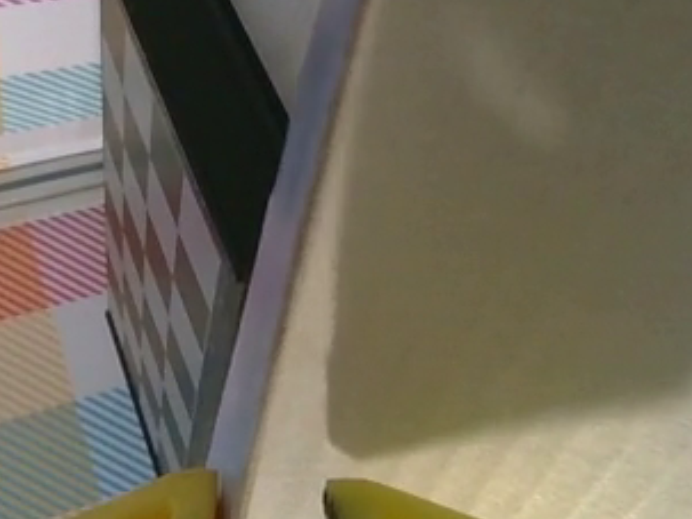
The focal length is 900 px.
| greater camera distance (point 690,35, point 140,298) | point 140,298 |
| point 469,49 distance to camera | 81 mm |
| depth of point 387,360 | 96 mm |
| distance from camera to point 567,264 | 97 mm |
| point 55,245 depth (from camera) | 814 mm |
